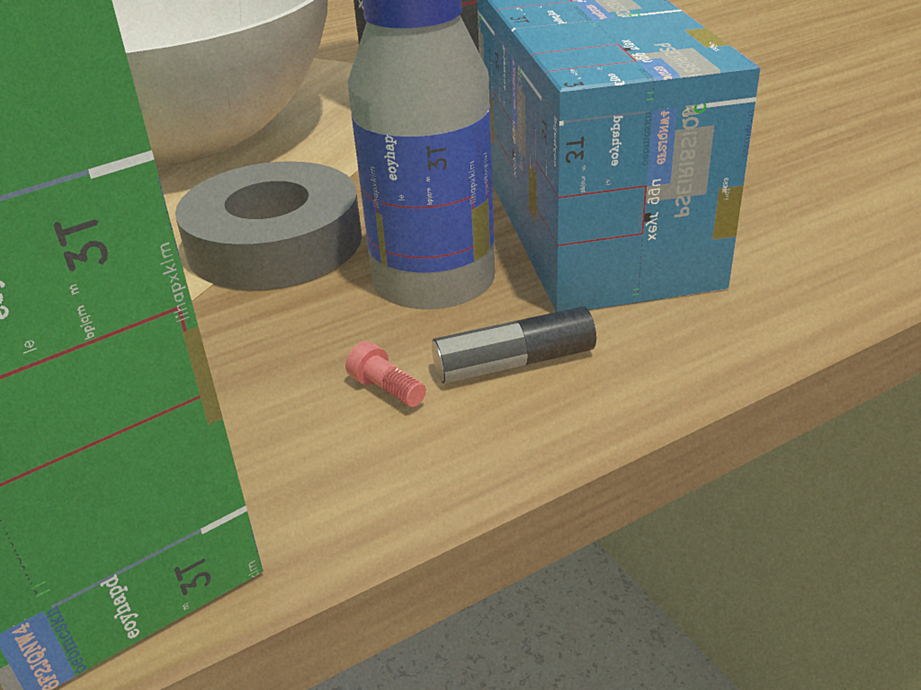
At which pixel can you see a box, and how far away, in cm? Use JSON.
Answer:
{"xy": [617, 145], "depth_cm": 27.8}

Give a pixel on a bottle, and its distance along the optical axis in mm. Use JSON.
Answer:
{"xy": [424, 154], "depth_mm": 283}

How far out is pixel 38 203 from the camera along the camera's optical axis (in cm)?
15.2

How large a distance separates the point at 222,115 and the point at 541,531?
23.8 cm

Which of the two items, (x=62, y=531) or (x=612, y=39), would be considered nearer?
(x=62, y=531)

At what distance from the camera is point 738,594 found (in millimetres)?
1105

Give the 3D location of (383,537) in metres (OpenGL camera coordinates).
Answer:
(-0.020, -0.049, -0.233)

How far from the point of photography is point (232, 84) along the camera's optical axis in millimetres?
377

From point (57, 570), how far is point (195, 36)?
37.8 centimetres

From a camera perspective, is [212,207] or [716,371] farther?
[212,207]

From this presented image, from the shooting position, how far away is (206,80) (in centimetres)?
36.8

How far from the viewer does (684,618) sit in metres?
1.24

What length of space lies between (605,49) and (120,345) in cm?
18.6

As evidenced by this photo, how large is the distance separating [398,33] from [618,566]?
1.19 meters

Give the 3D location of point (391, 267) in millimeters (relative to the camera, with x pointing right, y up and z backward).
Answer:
(-23, 27, -312)

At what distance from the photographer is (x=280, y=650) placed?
0.22 meters

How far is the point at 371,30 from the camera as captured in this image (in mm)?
276

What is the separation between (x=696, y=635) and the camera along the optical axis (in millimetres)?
1226

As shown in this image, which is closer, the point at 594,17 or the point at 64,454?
the point at 64,454
